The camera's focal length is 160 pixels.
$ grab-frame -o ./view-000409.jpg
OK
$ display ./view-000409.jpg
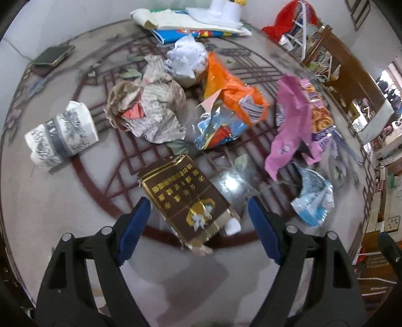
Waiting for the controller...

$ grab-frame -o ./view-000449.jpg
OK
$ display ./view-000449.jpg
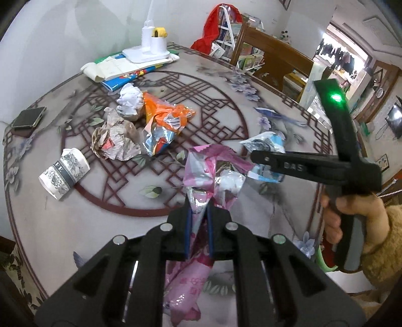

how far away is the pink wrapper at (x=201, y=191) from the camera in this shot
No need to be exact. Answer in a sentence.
From the viewpoint of this photo, the pink wrapper at (x=201, y=191) is 12 cm away.
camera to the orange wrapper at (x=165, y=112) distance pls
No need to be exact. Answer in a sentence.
The camera is separated from the orange wrapper at (x=165, y=112) by 24 cm.
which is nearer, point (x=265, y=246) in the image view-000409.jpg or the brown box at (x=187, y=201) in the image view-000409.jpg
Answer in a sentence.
In the depth comparison of point (x=265, y=246) in the image view-000409.jpg and the brown box at (x=187, y=201) in the image view-000409.jpg, the closer one is point (x=265, y=246) in the image view-000409.jpg.
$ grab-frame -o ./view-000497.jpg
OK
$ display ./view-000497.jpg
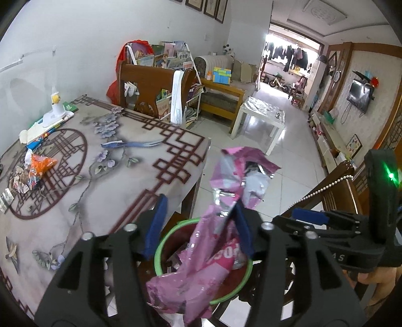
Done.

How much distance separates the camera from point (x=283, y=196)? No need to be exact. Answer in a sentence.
The depth of point (x=283, y=196) is 134 cm.
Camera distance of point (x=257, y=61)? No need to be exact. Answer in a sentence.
The camera is separated from point (x=257, y=61) by 277 cm.
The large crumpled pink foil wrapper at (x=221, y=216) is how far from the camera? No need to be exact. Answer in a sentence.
The range from the camera to the large crumpled pink foil wrapper at (x=221, y=216) is 11 cm.
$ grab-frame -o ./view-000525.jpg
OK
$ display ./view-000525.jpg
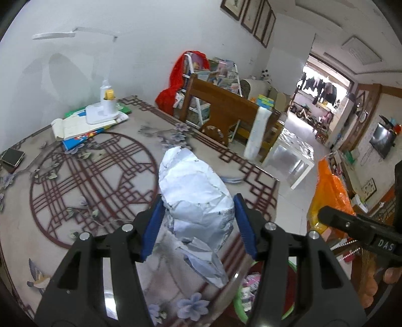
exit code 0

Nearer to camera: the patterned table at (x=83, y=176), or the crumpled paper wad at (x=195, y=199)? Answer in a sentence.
Of the patterned table at (x=83, y=176) and the crumpled paper wad at (x=195, y=199), the lower depth value goes to the crumpled paper wad.
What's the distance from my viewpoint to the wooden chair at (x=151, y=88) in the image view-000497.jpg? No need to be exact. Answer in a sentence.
The camera sees the wooden chair at (x=151, y=88) in the image view-000497.jpg at a depth of 59 cm.
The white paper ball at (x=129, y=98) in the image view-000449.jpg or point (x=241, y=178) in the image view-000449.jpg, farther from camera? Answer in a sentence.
Comparing the white paper ball at (x=129, y=98) in the image view-000449.jpg with point (x=241, y=178) in the image view-000449.jpg, the object at greater depth is the white paper ball at (x=129, y=98) in the image view-000449.jpg.
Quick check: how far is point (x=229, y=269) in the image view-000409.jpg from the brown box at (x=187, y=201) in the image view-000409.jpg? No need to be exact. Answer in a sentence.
The 3D distance between point (x=229, y=269) in the image view-000409.jpg and the brown box at (x=187, y=201) in the image view-000409.jpg comes to 9 cm.
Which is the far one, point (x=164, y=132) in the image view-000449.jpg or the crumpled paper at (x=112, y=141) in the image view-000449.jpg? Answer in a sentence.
Comparing point (x=164, y=132) in the image view-000449.jpg with the crumpled paper at (x=112, y=141) in the image view-000449.jpg, the object at greater depth is point (x=164, y=132) in the image view-000449.jpg.
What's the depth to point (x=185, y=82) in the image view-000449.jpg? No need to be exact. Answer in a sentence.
The image puts point (x=185, y=82) in the image view-000449.jpg at a depth of 41 cm.
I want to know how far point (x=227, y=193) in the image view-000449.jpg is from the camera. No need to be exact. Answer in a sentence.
The camera depth at point (x=227, y=193) in the image view-000449.jpg is 13 cm.
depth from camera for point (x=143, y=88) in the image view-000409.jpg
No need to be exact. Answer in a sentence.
In camera coordinates, point (x=143, y=88) in the image view-000409.jpg has a depth of 11 cm.
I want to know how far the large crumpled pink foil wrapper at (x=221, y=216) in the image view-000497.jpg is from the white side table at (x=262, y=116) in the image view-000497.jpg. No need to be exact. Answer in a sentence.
The vector from the large crumpled pink foil wrapper at (x=221, y=216) in the image view-000497.jpg to the white side table at (x=262, y=116) in the image view-000497.jpg has a length of 167 cm.
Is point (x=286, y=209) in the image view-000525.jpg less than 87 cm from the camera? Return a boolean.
false
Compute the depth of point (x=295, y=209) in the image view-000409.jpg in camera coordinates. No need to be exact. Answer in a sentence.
Measured from the camera, point (x=295, y=209) in the image view-000409.jpg is 14 cm away.
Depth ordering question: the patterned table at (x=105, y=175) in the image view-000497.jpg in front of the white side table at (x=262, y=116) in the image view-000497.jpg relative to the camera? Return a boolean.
true
